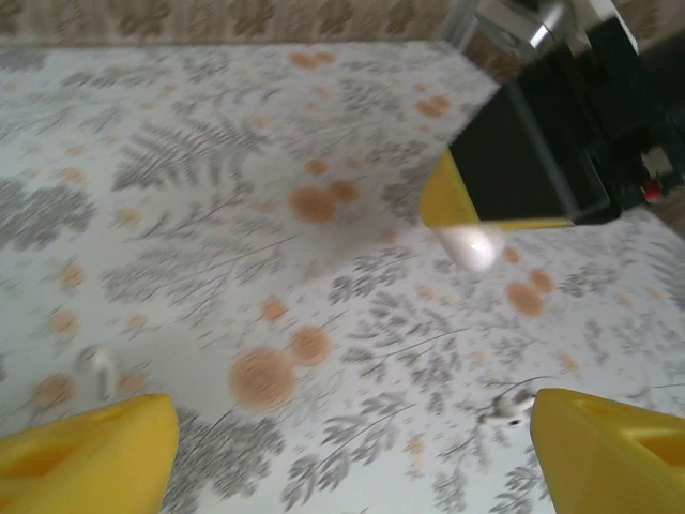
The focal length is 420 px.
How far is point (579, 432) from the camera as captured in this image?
0.078 m

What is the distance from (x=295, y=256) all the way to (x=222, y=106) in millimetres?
204

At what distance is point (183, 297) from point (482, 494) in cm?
24.0

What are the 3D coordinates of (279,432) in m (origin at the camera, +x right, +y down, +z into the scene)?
(-0.041, 0.107, 0.256)

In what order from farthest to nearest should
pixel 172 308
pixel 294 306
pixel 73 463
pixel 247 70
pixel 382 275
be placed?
pixel 247 70 > pixel 382 275 > pixel 294 306 > pixel 172 308 > pixel 73 463

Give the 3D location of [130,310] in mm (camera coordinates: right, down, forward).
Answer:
(-142, 34, 273)

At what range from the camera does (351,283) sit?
0.345 metres

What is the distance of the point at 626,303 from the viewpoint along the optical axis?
0.444 m

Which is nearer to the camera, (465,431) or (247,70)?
(465,431)

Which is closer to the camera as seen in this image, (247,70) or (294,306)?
(294,306)

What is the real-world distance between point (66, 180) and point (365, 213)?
0.250m

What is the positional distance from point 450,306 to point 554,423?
28.2cm

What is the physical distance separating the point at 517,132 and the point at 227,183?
10.73 inches

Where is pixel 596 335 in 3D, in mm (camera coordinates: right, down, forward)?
(241, 75, 398)

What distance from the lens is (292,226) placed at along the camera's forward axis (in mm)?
363

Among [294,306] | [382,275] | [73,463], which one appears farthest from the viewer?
[382,275]

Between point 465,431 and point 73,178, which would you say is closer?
point 465,431

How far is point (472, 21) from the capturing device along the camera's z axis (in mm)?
766

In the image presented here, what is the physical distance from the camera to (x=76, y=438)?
0.232 ft

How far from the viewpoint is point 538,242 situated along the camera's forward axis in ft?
1.522

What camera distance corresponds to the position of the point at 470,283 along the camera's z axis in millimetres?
389

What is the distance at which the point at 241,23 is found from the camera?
0.547 meters
